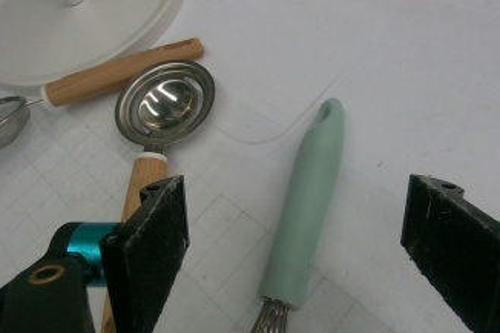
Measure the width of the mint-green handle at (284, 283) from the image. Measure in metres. 0.021 metres
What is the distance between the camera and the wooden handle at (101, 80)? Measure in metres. 0.241 metres
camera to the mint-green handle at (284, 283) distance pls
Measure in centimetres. 14.7 centimetres
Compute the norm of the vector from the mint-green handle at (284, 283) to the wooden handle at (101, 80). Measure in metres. 0.197 metres
